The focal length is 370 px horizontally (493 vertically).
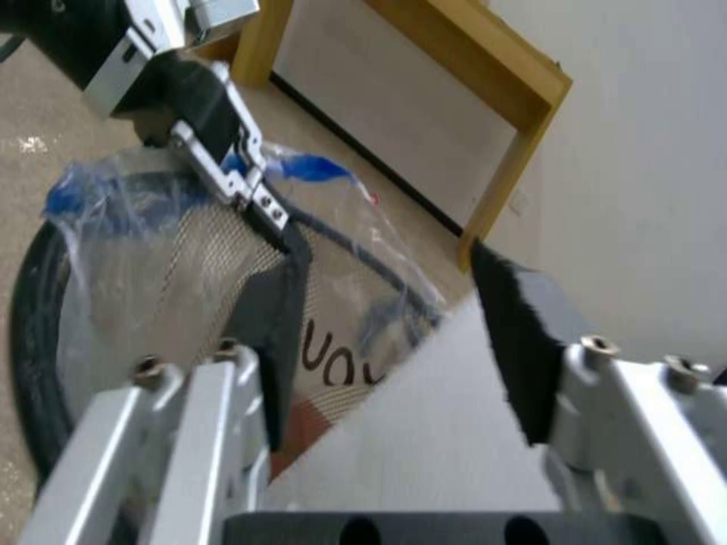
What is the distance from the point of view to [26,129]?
74.3 cm

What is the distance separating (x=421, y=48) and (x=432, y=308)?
1997 millimetres

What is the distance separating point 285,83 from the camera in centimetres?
224.7

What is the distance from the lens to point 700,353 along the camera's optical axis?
213.3 cm

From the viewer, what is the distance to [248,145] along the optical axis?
0.741ft

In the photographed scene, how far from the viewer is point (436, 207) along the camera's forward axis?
2239 mm

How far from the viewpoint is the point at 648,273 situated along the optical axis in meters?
2.10

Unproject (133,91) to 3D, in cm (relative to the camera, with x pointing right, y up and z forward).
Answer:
(-12.0, 7.1, 19.2)

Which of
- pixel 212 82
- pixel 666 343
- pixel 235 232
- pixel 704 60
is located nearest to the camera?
pixel 212 82

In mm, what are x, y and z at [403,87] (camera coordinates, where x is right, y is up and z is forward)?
(227, 805, 2143)

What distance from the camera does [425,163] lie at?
7.268 feet

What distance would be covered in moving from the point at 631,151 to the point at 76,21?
2410mm

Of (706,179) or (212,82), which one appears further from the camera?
(706,179)

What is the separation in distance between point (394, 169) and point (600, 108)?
1123 mm

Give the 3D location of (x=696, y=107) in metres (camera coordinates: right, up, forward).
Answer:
(1.670, 0.620, 1.852)

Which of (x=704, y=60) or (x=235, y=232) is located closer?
(x=235, y=232)

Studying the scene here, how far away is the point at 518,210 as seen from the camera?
2164mm

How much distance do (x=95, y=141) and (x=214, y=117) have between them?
35.47 inches

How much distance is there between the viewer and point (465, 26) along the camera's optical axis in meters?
1.61

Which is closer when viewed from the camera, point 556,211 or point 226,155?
point 226,155

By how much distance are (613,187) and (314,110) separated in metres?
1.74

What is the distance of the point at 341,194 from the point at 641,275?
244.5cm

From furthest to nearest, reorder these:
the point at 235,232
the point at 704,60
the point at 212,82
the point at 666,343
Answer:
the point at 666,343 → the point at 704,60 → the point at 235,232 → the point at 212,82
